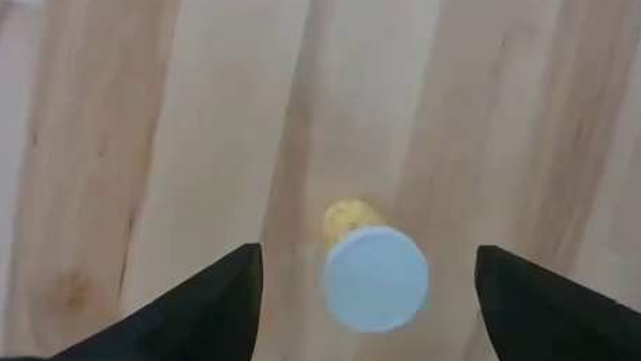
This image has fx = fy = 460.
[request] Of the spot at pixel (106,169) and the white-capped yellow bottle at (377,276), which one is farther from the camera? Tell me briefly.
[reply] My answer is the spot at pixel (106,169).
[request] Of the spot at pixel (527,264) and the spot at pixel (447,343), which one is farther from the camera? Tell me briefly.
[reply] My answer is the spot at pixel (447,343).
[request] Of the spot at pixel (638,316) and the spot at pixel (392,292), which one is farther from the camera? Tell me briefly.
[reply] My answer is the spot at pixel (392,292).
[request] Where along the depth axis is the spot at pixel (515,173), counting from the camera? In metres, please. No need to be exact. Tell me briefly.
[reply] Around 0.17 m.
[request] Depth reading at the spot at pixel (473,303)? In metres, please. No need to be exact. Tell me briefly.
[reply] It's roughly 0.18 m from the lens.
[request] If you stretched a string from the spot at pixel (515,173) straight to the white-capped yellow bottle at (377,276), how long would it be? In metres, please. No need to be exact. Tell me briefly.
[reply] My estimate is 0.09 m.
